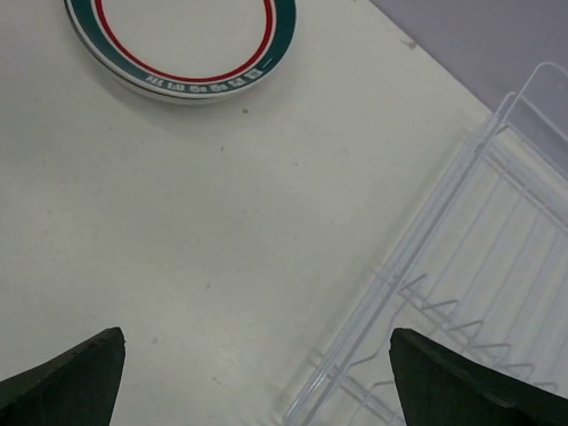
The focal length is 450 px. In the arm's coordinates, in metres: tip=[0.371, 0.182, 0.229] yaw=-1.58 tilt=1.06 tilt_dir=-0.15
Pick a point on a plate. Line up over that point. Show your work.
Plate: pixel (177, 45)
Where the gripper would land: (191, 354)
Error right in the image ≈ -0.022 m
Error up in the image ≈ 0.286 m
Image right, in the arm's axes = (cos(yaw), sin(yaw)) = (cos(-1.58), sin(-1.58)) = (-0.009, -1.000)
Image up, in the arm's axes = (-sin(yaw), cos(yaw)) = (1.000, -0.009)
Move = error right × image right + error up × image up = -0.022 × (-0.009, -1.000) + 0.286 × (1.000, -0.009) = (0.286, 0.019) m
New position = tip + move = (0.371, 0.182) + (0.286, 0.019) = (0.657, 0.201) m
Length of the move = √(0.286² + 0.019²) = 0.287 m
Lined up before the move (within 0.02 m)? 0.287 ≥ 0.02, so no
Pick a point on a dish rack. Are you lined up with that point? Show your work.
Dish rack: pixel (503, 270)
Where the gripper would land: (191, 354)
Error right in the image ≈ 0.326 m
Error up in the image ≈ 0.086 m
Image right, in the arm's axes = (cos(yaw), sin(yaw)) = (cos(-1.58), sin(-1.58)) = (-0.009, -1.000)
Image up, in the arm's axes = (-sin(yaw), cos(yaw)) = (1.000, -0.009)
Move = error right × image right + error up × image up = 0.326 × (-0.009, -1.000) + 0.086 × (1.000, -0.009) = (0.083, -0.327) m
New position = tip + move = (0.371, 0.182) + (0.083, -0.327) = (0.454, -0.145) m
Length of the move = √(0.083² + (-0.327)²) = 0.337 m
Lined up (within 0.02 m)? 0.337 ≥ 0.02, so no
